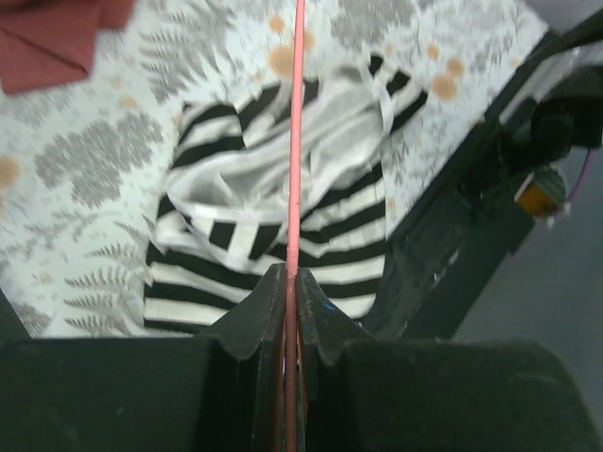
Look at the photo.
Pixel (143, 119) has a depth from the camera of 41 cm.
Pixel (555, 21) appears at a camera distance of 59 cm.
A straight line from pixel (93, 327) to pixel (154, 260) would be 9 cm long.
